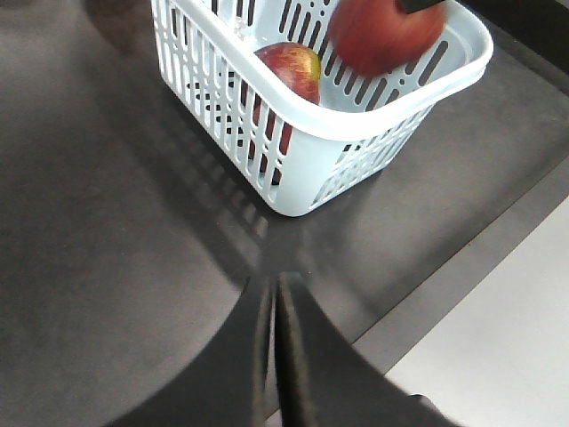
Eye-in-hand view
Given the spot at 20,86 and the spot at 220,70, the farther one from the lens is the spot at 20,86.
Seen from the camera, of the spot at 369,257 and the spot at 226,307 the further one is the spot at 369,257.
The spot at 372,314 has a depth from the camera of 0.354 m.
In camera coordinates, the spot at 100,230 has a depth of 0.351 m.
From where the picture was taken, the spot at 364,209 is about 0.415 m away.
